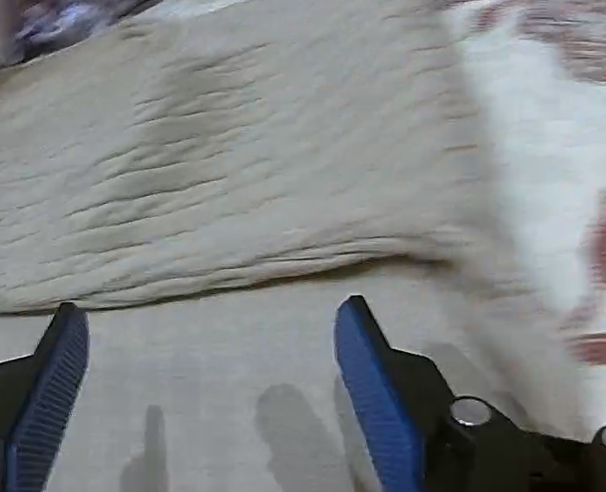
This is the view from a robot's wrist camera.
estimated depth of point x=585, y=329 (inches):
6
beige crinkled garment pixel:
x=214, y=167
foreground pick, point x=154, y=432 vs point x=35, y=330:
point x=154, y=432
